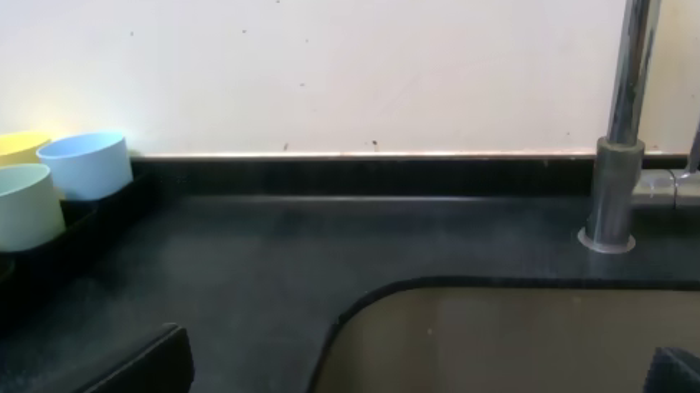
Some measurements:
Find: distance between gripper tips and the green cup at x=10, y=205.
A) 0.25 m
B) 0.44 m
B
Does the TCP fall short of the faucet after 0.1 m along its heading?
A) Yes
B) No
A
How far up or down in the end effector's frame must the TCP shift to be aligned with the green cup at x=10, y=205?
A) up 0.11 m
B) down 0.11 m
B
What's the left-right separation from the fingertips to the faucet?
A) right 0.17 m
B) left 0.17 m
A
